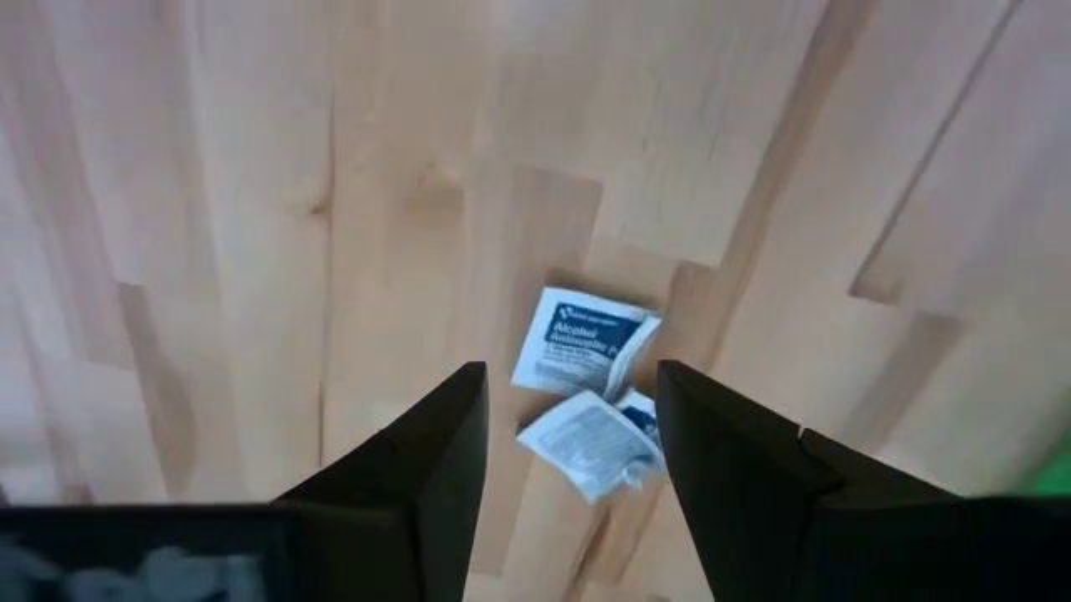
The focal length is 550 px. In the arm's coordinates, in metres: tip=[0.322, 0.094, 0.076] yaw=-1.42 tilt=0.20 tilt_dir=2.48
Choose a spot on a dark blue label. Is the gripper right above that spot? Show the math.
Dark blue label: pixel (586, 328)
Where the gripper would land: (601, 240)
Gap right in the image ≈ -0.003 m
Gap up in the image ≈ -0.034 m
Image right, in the arm's axes = (cos(yaw), sin(yaw)) = (cos(-1.42), sin(-1.42)) = (0.150, -0.989)
Image up, in the arm's axes = (-sin(yaw), cos(yaw)) = (0.989, 0.150)
Move = gap right · image right + gap up · image up = -0.003 · (0.150, -0.989) + (-0.034) · (0.989, 0.150) = (-0.034, -0.002) m
Goal = tip + move = (0.322, 0.094) + (-0.034, -0.002) = (0.288, 0.092) m
Length of the move = √((-0.034)² + (-0.002)²) = 0.034 m
Lined up (within 0.02 m)? 0.034 ≥ 0.02, so no
